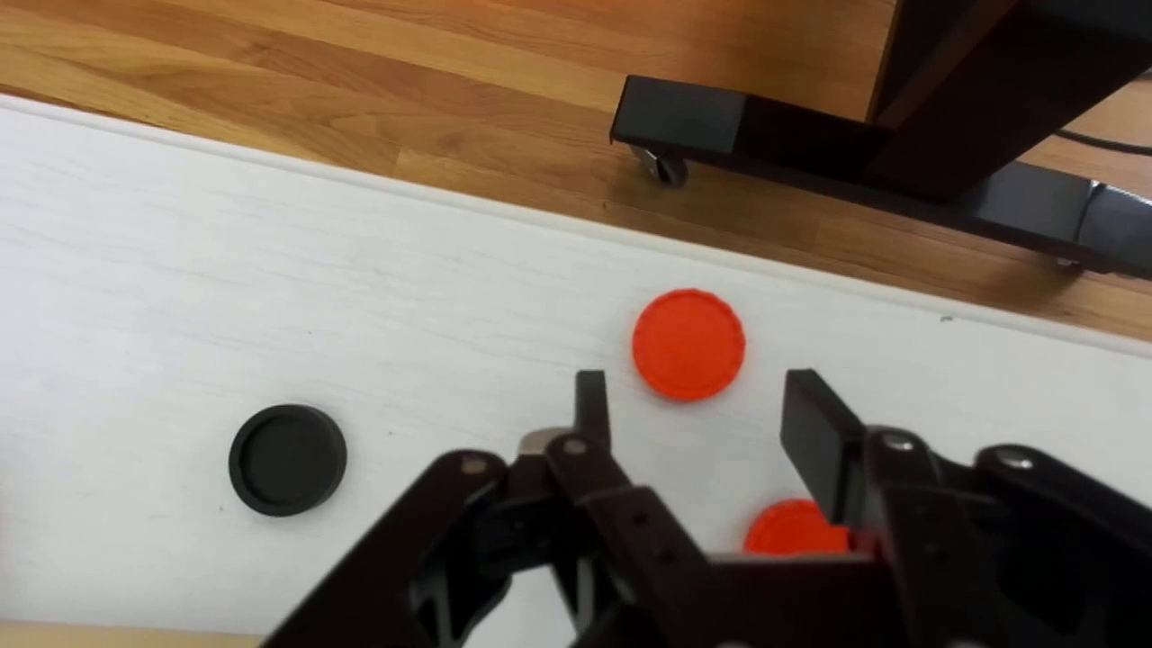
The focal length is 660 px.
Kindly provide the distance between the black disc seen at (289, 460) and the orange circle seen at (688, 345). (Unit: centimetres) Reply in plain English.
It comes to 11.7 cm.

